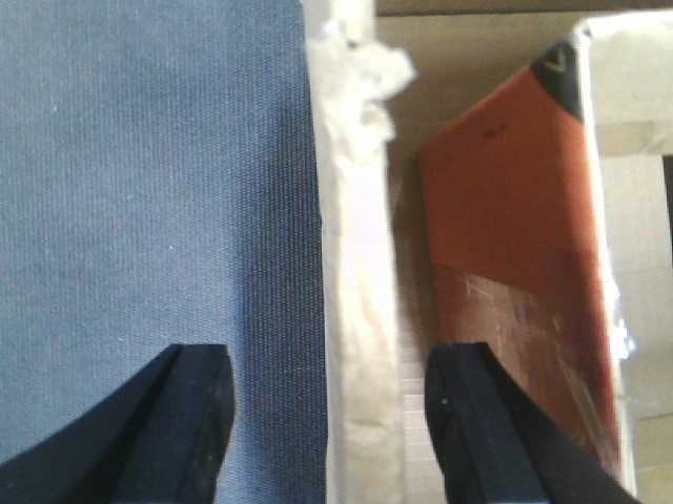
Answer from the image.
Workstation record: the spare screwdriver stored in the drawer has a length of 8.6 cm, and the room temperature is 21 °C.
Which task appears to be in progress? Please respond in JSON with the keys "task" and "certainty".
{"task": "The gripper appears to be positioned with its fingers on either side of a pale upright edge, possibly to grasp it.", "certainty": "moderate"}
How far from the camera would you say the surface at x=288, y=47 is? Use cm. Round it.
25 cm
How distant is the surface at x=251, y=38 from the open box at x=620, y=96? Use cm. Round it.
18 cm
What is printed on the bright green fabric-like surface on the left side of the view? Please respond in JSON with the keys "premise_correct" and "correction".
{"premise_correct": false, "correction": "The fabric-like surface on the left is dark blue rather than bright green, and no print is visible on it."}
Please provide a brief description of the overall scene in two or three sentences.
The view shows a dark blue, fabric-like surface on the left and what appears to be an open box with a tan interior on the right, separated by a pale upright edge. An orange-red panel stands within the box-like area. Two black gripper fingers extend into view from the bottom.
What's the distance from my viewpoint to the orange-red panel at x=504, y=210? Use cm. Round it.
14 cm
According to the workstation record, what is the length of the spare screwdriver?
8.6 cm
